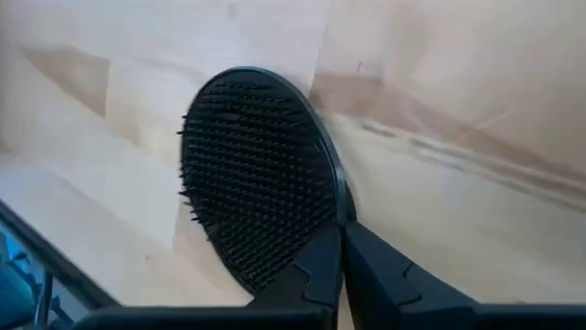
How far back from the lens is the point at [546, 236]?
about 85 millimeters

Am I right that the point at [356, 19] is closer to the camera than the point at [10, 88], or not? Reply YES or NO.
YES

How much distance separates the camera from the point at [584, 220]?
about 80 millimeters

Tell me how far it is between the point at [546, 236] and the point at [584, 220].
about 9 millimeters

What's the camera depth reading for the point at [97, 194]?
about 213 millimeters

